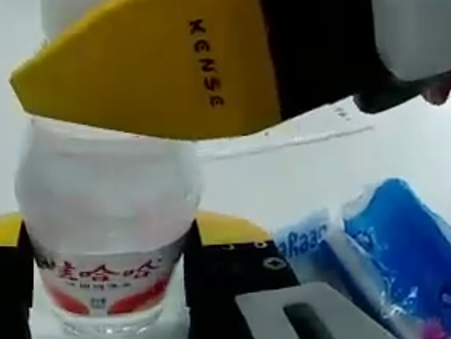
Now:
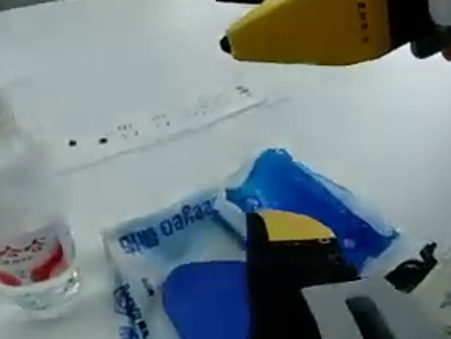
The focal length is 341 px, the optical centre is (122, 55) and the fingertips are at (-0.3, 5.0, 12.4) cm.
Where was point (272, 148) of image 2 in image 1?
[394, 178]
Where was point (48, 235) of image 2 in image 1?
[165, 257]
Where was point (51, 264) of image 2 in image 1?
[148, 295]
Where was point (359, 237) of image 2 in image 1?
out of view
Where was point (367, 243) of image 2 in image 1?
out of view
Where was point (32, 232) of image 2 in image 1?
[149, 252]
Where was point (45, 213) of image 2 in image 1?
[175, 227]
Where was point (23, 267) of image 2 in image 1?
[106, 295]
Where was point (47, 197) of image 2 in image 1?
[180, 205]
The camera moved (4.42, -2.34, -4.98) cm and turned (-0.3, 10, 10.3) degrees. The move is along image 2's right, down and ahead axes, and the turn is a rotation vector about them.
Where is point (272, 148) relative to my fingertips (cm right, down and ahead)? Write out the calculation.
Same point in image 1: (394, 178)
Lens distortion: too large to triangulate
Estimated depth ≈ 24.2 cm
Right of the camera ≈ 11.9 cm
Down from the camera ≈ 7.3 cm
From the fingertips = (right, down, depth) - fingertips = (11.9, 7.3, 24.2) - (-0.3, 5.0, 12.4) = (12.2, 2.3, 11.8) cm
Is that point where the fingertips would close? no
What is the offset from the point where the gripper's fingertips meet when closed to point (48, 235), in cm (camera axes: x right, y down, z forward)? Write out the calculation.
Same point in image 1: (165, 257)
Lens distortion: too large to triangulate
Estimated depth ≈ 15.0 cm
Right of the camera ≈ -3.6 cm
Down from the camera ≈ 9.0 cm
From the fingertips = (right, down, depth) - fingertips = (-3.6, 9.0, 15.0) - (-0.3, 5.0, 12.4) = (-3.3, 4.0, 2.6) cm
Is that point where the fingertips would close? no
